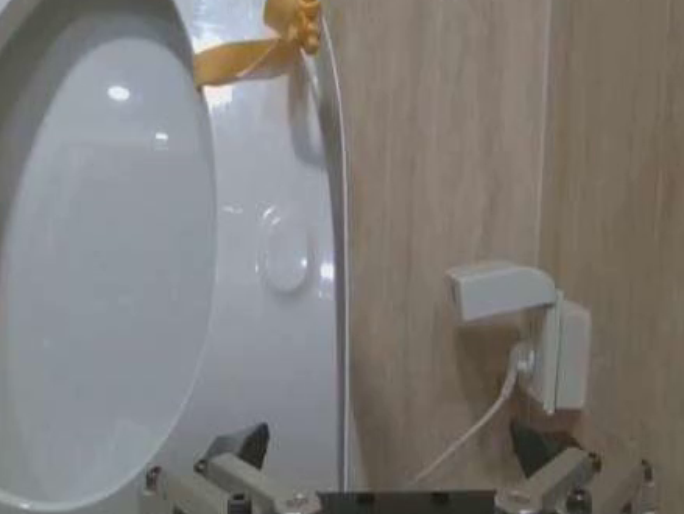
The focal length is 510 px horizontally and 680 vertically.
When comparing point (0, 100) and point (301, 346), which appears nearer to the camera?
point (301, 346)

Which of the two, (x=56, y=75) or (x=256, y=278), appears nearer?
(x=256, y=278)

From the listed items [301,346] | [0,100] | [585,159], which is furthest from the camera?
[585,159]

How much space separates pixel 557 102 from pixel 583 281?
17.5 cm

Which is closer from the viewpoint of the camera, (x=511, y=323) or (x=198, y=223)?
(x=198, y=223)

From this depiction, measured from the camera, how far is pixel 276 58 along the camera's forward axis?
354 mm

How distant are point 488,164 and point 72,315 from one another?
17.58 inches

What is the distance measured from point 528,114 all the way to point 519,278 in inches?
6.92

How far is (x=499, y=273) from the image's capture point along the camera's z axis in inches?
20.37

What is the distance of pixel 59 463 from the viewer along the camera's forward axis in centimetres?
36.9

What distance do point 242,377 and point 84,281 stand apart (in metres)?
0.160

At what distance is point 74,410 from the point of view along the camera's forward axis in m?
0.374

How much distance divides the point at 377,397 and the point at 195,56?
0.350 m

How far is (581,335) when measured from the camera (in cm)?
51.1

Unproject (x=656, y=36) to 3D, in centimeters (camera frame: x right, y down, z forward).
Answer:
(27.2, -14.3, 42.3)

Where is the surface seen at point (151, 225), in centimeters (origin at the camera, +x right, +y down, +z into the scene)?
(-14.3, -1.7, 38.8)

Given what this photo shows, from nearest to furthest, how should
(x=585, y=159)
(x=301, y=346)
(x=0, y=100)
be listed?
(x=301, y=346)
(x=0, y=100)
(x=585, y=159)

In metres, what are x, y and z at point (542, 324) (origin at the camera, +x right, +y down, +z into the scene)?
(0.216, 0.055, 0.527)

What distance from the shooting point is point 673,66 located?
0.400m

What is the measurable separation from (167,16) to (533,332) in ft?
1.408

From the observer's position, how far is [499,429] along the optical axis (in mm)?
581

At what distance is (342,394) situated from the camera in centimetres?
31.0

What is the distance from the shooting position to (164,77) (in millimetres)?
400
